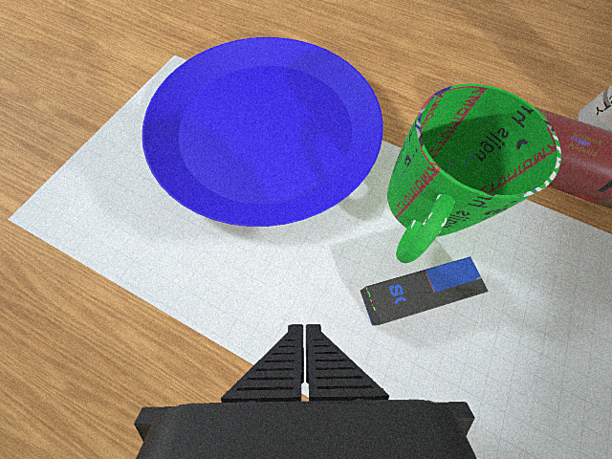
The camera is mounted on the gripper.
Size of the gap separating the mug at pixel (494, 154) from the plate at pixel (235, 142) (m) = 0.016 m
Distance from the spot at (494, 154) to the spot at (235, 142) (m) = 0.206 m
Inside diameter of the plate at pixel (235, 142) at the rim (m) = 0.206 m
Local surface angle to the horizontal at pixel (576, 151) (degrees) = 38 degrees
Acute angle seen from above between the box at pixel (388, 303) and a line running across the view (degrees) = 16 degrees
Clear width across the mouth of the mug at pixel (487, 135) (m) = 0.076 m
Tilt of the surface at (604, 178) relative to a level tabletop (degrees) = 62 degrees
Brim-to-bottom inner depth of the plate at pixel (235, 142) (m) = 0.013 m
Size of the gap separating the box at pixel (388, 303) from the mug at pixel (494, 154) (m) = 0.010 m
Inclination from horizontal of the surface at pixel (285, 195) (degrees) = 0 degrees
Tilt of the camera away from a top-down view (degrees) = 21 degrees
